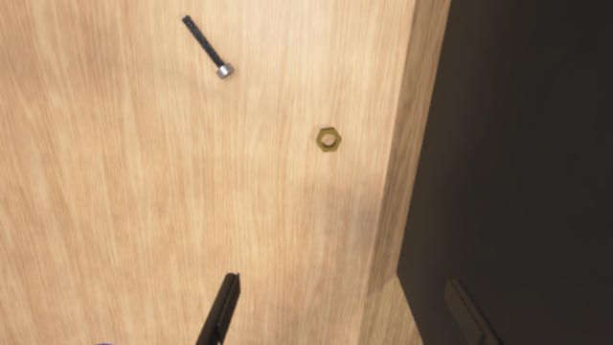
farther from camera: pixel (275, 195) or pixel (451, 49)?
pixel (451, 49)
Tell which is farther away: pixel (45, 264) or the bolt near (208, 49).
pixel (45, 264)
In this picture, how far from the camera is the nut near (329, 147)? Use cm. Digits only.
36.0
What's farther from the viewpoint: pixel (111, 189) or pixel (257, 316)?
pixel (257, 316)
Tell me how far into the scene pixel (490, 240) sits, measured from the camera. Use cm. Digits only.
64.9
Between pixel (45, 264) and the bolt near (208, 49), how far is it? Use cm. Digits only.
39.0
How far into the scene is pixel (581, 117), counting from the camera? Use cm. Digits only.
45.3
